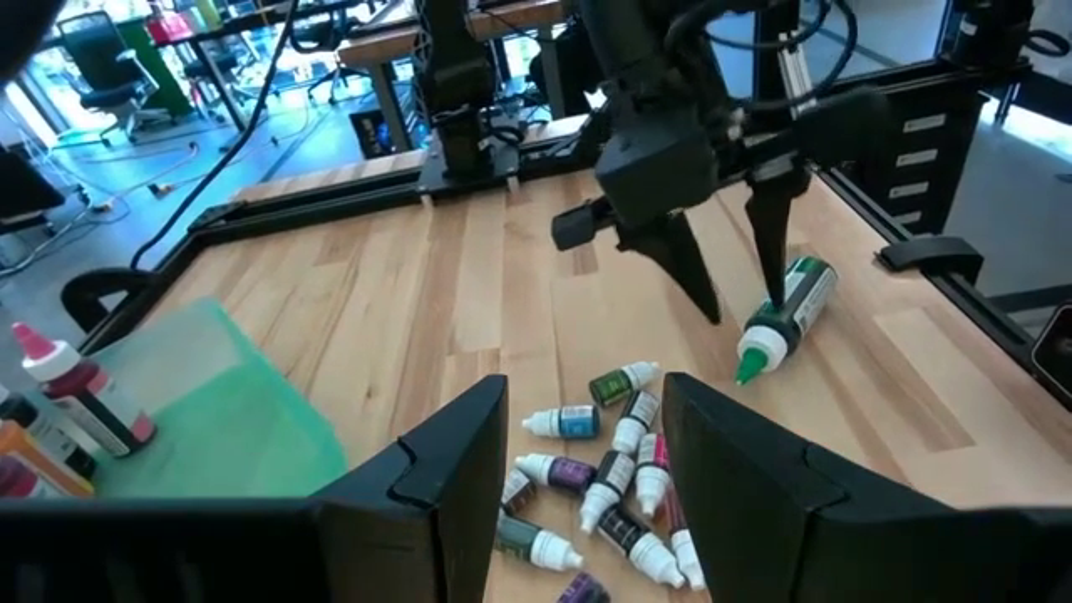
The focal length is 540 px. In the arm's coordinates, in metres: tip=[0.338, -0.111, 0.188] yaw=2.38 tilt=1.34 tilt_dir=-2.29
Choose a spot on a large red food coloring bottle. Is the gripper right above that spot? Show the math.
Large red food coloring bottle: pixel (76, 384)
Going straight down, the gripper lands: below the picture
Gap right in the picture ≈ -0.357 m
Gap up in the picture ≈ 0.199 m
Picture right, in the arm's axes = (cos(yaw), sin(yaw)) = (cos(2.38), sin(2.38)) = (-0.724, 0.690)
Picture up, in the arm's axes = (-sin(yaw), cos(yaw)) = (-0.690, -0.724)
Move = gap right × picture right + gap up × picture up = -0.357 × (-0.724, 0.690) + 0.199 × (-0.690, -0.724) = (0.121, -0.390) m
New position = tip + move = (0.338, -0.111) + (0.121, -0.390) = (0.459, -0.501) m
Distance to move = √(0.121² + (-0.390)²) = 0.408 m
Lined up (within 0.02 m)? 0.408 ≥ 0.02, so no
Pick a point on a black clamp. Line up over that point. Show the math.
Black clamp: pixel (935, 253)
Going straight down, the gripper lands: below the picture
Gap right in the picture ≈ 0.258 m
Gap up in the picture ≈ 0.274 m
Picture right, in the arm's axes = (cos(yaw), sin(yaw)) = (cos(2.38), sin(2.38)) = (-0.724, 0.690)
Picture up, in the arm's axes = (-sin(yaw), cos(yaw)) = (-0.690, -0.724)
Move = gap right × picture right + gap up × picture up = 0.258 × (-0.724, 0.690) + 0.274 × (-0.690, -0.724) = (-0.376, -0.020) m
New position = tip + move = (0.338, -0.111) + (-0.376, -0.020) = (-0.038, -0.131) m
Distance to move = √((-0.376)² + (-0.020)²) = 0.377 m
Lined up before moving (within 0.02 m)? 0.377 ≥ 0.02, so no
